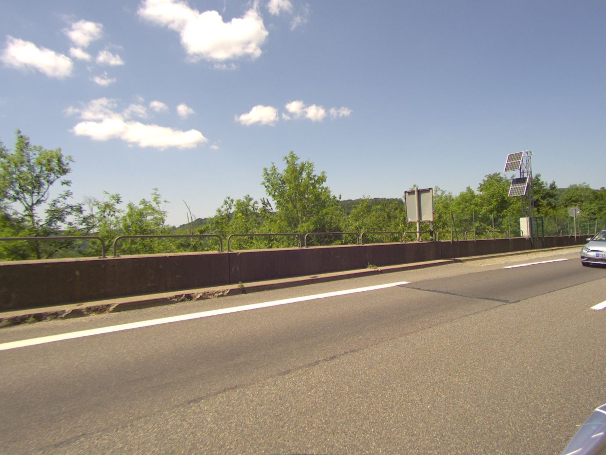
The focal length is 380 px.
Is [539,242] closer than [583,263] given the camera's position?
No

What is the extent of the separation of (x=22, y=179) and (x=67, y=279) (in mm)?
12887

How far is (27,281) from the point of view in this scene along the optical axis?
6177 mm

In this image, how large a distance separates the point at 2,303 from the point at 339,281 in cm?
688

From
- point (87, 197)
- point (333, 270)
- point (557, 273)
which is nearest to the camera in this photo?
point (333, 270)

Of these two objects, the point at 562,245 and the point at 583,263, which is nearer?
the point at 583,263

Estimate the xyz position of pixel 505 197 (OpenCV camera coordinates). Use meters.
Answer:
(17.52, -2.50, 32.32)

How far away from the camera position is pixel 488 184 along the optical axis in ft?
112

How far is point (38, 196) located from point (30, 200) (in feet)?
1.33

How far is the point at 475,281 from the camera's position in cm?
994

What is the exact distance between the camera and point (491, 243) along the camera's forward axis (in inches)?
725

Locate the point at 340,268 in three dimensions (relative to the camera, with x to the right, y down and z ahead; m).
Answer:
(1.11, 1.18, 11.22)

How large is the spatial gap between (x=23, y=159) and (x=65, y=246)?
183 inches

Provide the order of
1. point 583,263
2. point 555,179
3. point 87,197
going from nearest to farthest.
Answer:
point 583,263 < point 87,197 < point 555,179

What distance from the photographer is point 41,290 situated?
6.30m

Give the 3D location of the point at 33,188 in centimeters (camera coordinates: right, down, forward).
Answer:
(-1280, -179, 1797)

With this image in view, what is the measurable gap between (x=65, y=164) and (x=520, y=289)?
63.7 ft

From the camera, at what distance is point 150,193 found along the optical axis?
14399mm

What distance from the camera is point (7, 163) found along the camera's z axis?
637 inches

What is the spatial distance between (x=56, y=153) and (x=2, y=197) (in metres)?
2.82

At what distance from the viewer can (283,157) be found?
17.7m

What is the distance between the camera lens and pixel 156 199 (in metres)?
14.4

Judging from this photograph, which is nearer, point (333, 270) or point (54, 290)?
point (54, 290)
